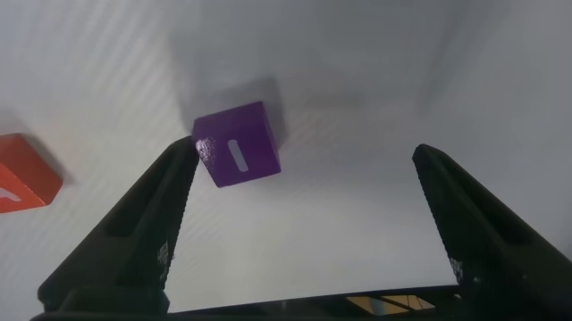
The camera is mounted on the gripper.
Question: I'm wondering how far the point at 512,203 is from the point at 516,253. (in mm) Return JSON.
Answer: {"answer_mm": 155}

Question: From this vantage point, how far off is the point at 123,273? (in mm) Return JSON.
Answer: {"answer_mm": 71}

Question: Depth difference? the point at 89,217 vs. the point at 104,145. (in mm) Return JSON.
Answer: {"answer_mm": 27}

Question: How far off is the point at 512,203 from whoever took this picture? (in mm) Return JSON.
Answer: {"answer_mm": 193}

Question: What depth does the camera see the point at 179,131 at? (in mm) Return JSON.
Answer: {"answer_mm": 124}

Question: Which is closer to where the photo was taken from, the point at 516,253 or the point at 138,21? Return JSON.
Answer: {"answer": "point at 516,253"}

